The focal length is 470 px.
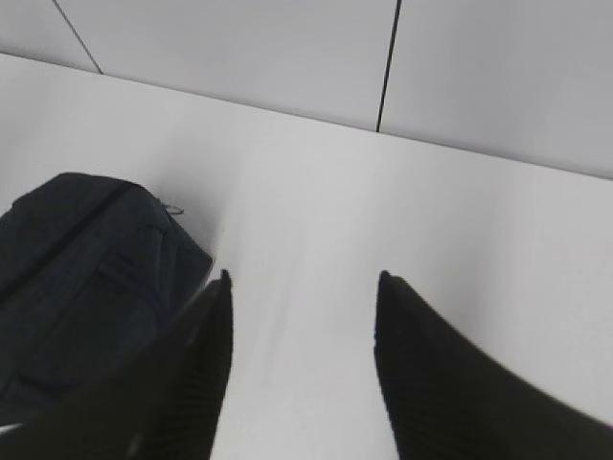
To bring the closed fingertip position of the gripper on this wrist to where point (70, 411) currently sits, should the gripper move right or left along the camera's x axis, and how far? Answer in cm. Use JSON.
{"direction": "left", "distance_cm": 3.2}

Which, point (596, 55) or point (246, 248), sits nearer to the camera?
point (596, 55)

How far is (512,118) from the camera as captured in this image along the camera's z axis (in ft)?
1.684

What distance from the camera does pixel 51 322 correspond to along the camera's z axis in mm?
361

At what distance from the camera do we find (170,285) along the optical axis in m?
0.463

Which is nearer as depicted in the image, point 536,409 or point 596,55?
point 536,409

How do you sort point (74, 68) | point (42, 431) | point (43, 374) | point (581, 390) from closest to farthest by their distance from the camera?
point (42, 431)
point (43, 374)
point (581, 390)
point (74, 68)

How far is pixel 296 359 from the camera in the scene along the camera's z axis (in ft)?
1.661

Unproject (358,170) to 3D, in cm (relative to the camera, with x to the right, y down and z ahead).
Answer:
(6.3, -5.3, 59.0)

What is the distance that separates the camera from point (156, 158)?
0.616 m

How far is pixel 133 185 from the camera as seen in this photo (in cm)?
42.3

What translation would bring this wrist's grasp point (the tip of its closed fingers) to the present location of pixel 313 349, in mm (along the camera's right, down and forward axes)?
(6, 122, 388)

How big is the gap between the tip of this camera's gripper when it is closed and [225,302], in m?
0.022

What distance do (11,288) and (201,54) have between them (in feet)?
1.100

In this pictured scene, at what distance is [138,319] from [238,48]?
1.031 feet

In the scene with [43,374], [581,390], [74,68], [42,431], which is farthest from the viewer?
[74,68]

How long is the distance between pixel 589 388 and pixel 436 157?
297mm

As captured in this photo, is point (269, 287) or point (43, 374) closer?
point (43, 374)

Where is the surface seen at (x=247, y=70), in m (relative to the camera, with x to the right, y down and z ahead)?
(-0.074, -0.172, 0.570)

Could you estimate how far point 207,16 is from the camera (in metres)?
0.505

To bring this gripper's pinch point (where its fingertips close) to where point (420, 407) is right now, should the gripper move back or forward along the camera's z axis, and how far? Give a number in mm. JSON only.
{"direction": "back", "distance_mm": 34}

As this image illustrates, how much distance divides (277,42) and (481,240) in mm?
319

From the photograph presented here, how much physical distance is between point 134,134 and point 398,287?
593 millimetres

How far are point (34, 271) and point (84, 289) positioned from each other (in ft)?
0.135

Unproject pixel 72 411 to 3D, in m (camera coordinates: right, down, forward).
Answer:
(-0.033, 0.028, 0.067)

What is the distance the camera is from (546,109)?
486 mm

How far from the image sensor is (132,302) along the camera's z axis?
0.404 m
